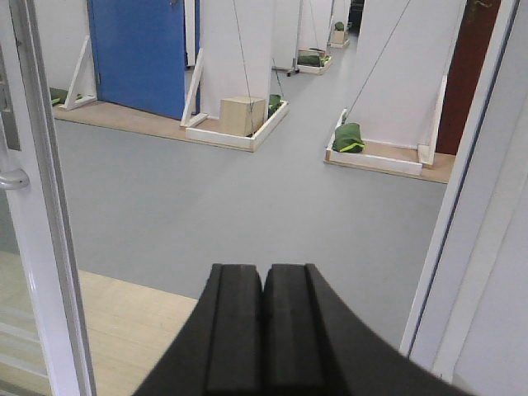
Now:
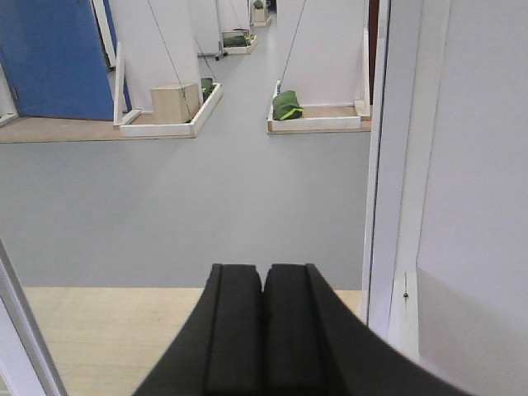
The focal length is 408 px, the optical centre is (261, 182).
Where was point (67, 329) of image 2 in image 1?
[104, 320]
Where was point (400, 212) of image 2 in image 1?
[450, 317]
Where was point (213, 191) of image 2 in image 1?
[260, 211]
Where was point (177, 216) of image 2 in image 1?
[223, 229]
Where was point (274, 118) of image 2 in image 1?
[333, 148]
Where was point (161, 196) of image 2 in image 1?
[211, 206]
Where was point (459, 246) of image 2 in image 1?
[502, 362]
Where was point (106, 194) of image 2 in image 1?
[161, 192]
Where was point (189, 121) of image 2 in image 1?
[250, 135]
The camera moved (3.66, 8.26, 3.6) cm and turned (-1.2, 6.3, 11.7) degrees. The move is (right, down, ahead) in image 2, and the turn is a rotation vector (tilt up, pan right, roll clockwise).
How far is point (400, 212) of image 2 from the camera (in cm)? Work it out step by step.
In image 1: (450, 317)
Lens distortion: small
With the camera's turn undone = (450, 317) rotated by (1.2, -6.3, -11.7) degrees = (418, 267)
Shift in y = 267 - 212 = 55 px
Pixels from centre = 267 - 182 = 85 px
Depth = (focal length * move down - pixels from centre * move ahead) / shift = (408 * 8.26 - 85 * 3.6) / 55 = (3370.08 - 306) / 55 = 3064.08 / 55 = 55.7 cm
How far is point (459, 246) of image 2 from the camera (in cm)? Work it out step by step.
In image 1: (502, 362)
Lens distortion: small
With the camera's turn undone = (502, 362) rotated by (1.2, -6.3, -11.7) degrees = (472, 297)
Shift in y = 297 - 246 = 51 px
Pixels from centre = 297 - 182 = 115 px
Depth = (focal length * move down - pixels from centre * move ahead) / shift = (408 * 8.26 - 115 * 3.6) / 51 = (3370.08 - 414) / 51 = 2956.08 / 51 = 58.0 cm
